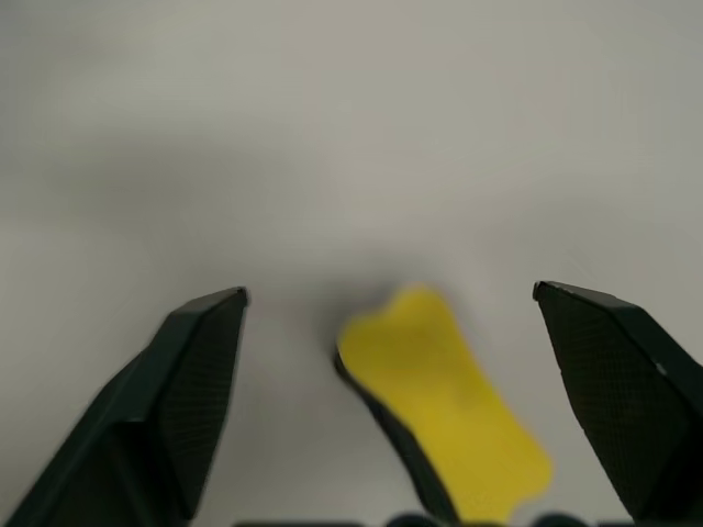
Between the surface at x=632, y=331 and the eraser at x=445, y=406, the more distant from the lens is the eraser at x=445, y=406.
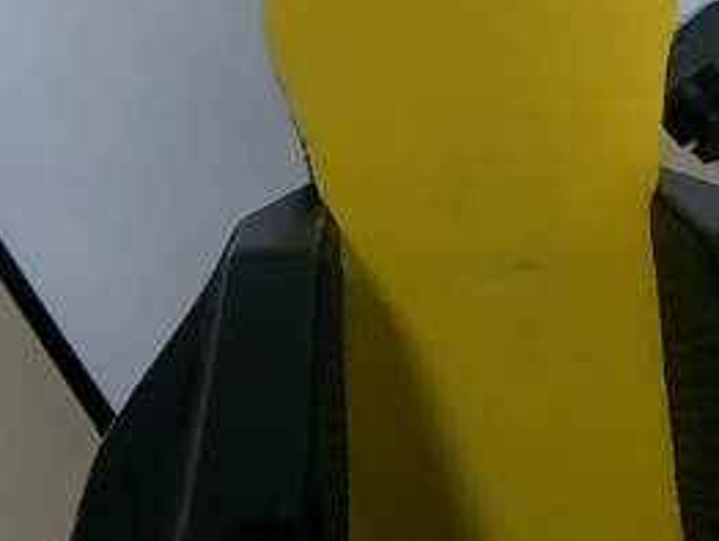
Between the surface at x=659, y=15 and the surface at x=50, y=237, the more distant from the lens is the surface at x=50, y=237.
